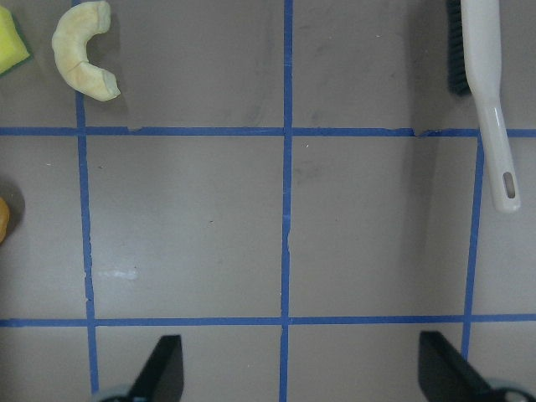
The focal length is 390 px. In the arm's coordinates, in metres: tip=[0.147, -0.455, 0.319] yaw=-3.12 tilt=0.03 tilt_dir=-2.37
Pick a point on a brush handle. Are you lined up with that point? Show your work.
Brush handle: at (481, 17)
Where the gripper would land: (274, 229)
Error right in the image ≈ 0.222 m
Error up in the image ≈ 0.231 m
Image right, in the arm's axes = (cos(yaw), sin(yaw)) = (cos(-3.12), sin(-3.12)) = (-1.000, -0.022)
Image up, in the arm's axes = (-sin(yaw), cos(yaw)) = (0.022, -1.000)
Move = error right × image right + error up × image up = 0.222 × (-1.000, -0.022) + 0.231 × (0.022, -1.000) = (-0.217, -0.236) m
Target = tip + move = (0.147, -0.455) + (-0.217, -0.236) = (-0.070, -0.691) m
Distance to move = √((-0.217)² + (-0.236)²) = 0.321 m
Lined up (within 0.02 m)? 0.321 ≥ 0.02, so no
